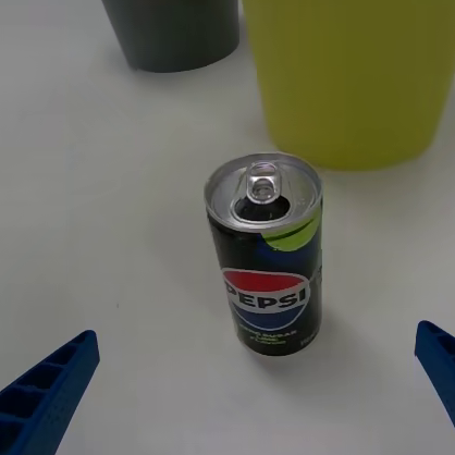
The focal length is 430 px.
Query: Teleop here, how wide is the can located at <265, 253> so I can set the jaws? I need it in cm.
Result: 4.8 cm wide.
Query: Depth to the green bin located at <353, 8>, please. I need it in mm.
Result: Around 254 mm.
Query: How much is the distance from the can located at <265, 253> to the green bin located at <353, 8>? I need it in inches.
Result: Estimated: 6.6 in.
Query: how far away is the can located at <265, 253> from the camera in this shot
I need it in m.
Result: Roughly 0.178 m.
